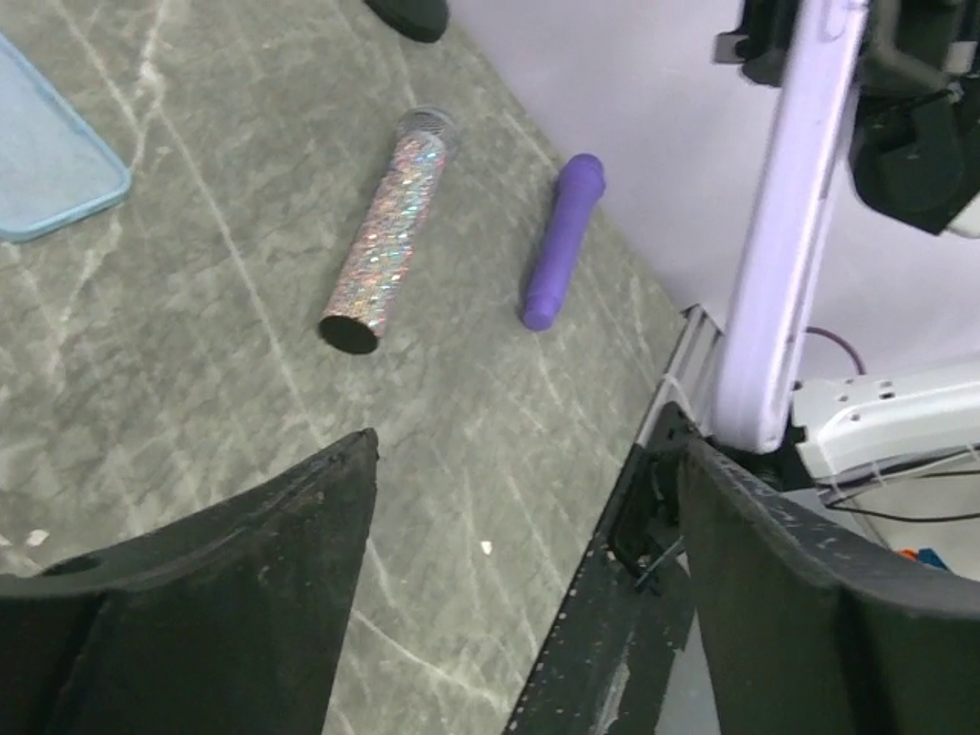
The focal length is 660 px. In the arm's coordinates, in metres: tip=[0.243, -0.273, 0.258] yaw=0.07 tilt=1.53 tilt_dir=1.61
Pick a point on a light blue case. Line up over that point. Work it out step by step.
Light blue case: at (3, 144)
Going straight down, the gripper lands at: (173, 642)
Gap right in the image ≈ -0.155 m
Gap up in the image ≈ 0.205 m
Image right, in the arm's axes = (cos(yaw), sin(yaw)) = (cos(0.07), sin(0.07)) = (0.998, 0.070)
Image up, in the arm's axes = (-sin(yaw), cos(yaw)) = (-0.070, 0.998)
Move = gap right · image right + gap up · image up = -0.155 · (0.998, 0.070) + 0.205 · (-0.070, 0.998) = (-0.169, 0.194) m
New position = tip + move = (0.243, -0.273) + (-0.169, 0.194) = (0.074, -0.079) m
Distance to move = √((-0.169)² + 0.194²) = 0.257 m
Already lined up (within 0.02 m)? 0.257 ≥ 0.02, so no
